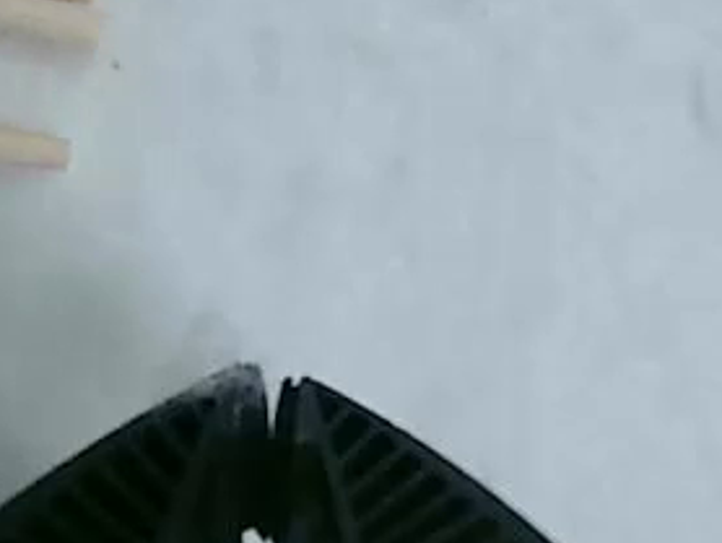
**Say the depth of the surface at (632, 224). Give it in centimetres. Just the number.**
17.0

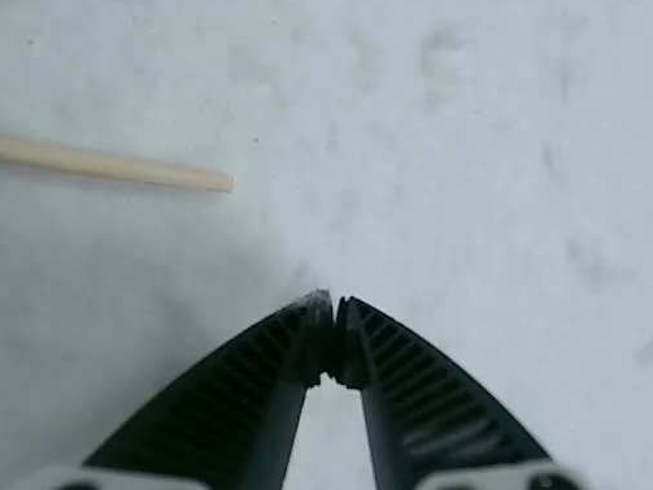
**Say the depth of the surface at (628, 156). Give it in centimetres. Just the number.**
17.9

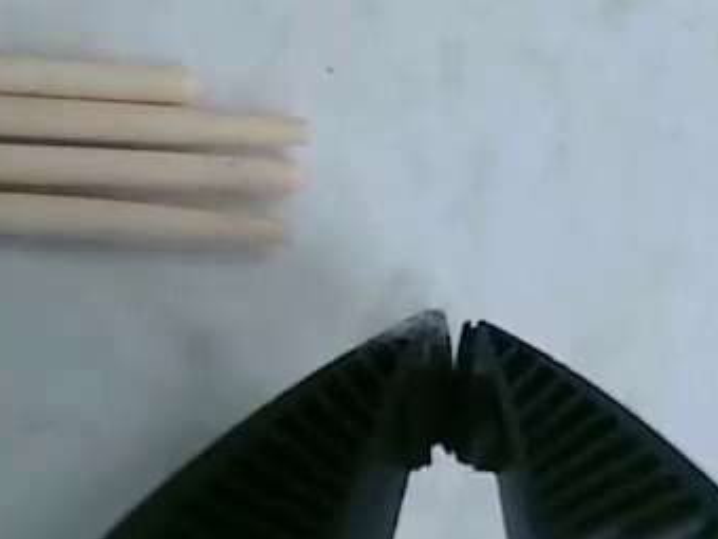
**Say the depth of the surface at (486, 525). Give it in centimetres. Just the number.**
14.8

